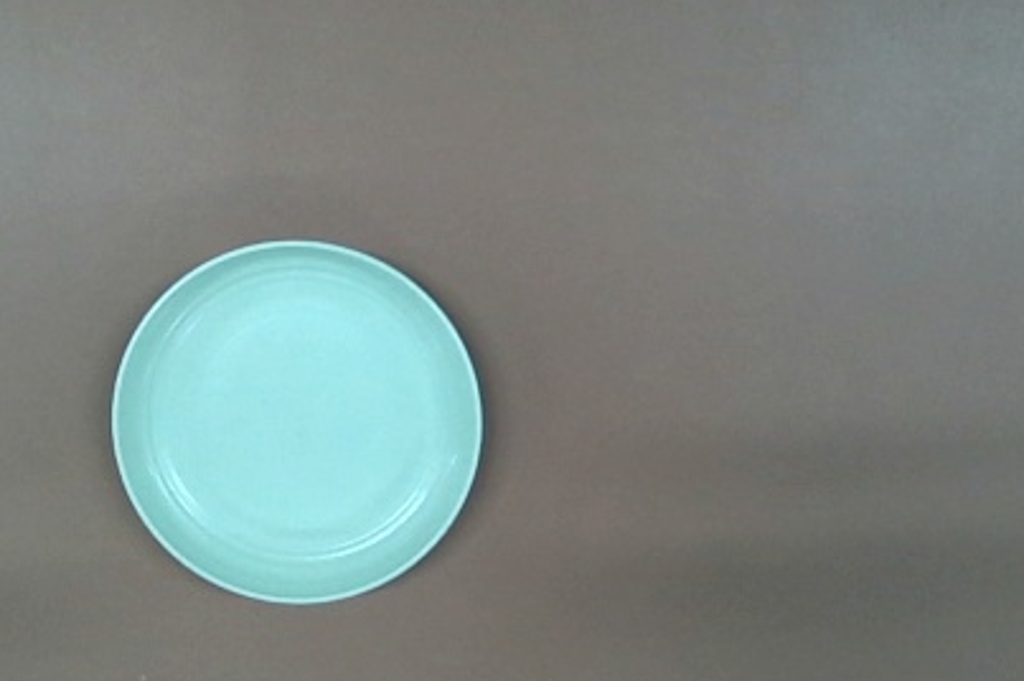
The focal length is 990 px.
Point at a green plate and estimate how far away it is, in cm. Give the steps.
Pixel: (298, 420)
Edge pixels: (113, 423), (484, 423)
Size in pixels = 484 - 113 = 371 px
True size: about 20.1 cm
Distance = focal length * true size / size in pixels = 990 * 20.1 / 371 = 53.6 cm
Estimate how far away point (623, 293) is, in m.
0.543
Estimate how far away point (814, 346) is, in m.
0.545
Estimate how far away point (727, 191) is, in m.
0.535
